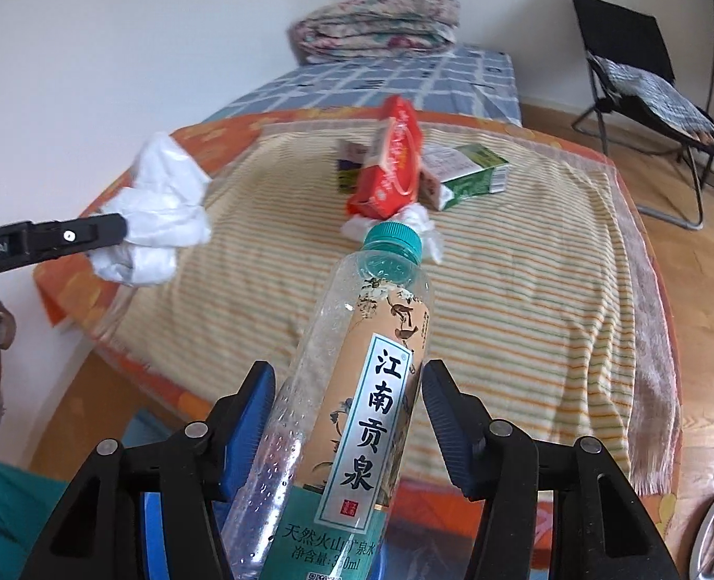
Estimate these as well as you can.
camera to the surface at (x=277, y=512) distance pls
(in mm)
I'd say 76 mm.
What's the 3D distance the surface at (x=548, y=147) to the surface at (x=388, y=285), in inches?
Around 19.0 in.
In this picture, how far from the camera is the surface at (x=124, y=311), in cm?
31.7 cm.
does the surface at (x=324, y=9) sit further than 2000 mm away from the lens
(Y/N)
N
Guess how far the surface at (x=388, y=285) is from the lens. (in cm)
About 12.3 cm from the camera.
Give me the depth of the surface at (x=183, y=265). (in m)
Approximately 0.341 m.
